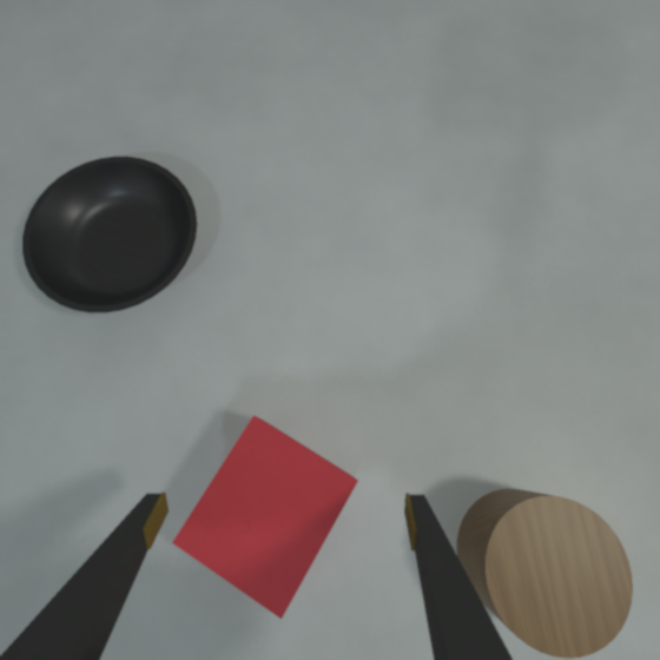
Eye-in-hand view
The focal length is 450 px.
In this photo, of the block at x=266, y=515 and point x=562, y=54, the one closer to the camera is the block at x=266, y=515.
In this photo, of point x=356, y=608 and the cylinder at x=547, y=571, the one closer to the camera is the cylinder at x=547, y=571.
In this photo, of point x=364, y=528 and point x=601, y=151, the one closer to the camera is point x=364, y=528.
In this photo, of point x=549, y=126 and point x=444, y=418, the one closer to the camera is point x=444, y=418.
